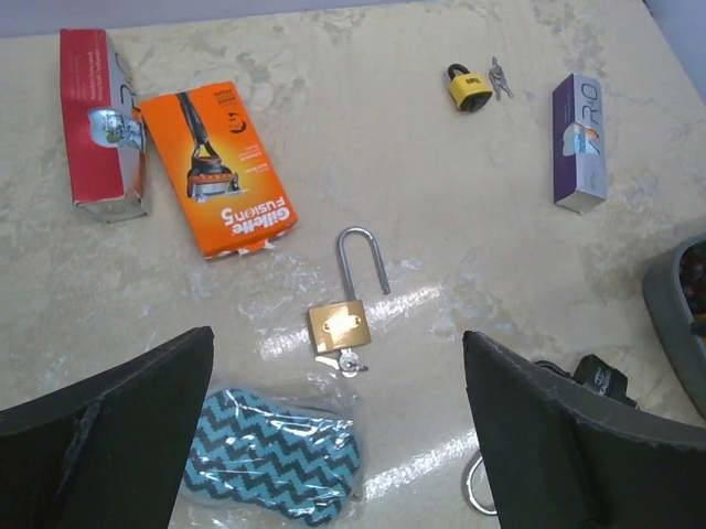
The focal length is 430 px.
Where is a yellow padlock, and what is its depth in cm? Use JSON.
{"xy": [469, 88], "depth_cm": 54.0}
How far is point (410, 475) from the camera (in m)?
0.416
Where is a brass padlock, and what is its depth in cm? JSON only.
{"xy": [339, 325], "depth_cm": 42.6}
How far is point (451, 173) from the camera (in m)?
0.531
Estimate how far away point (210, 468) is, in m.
0.323
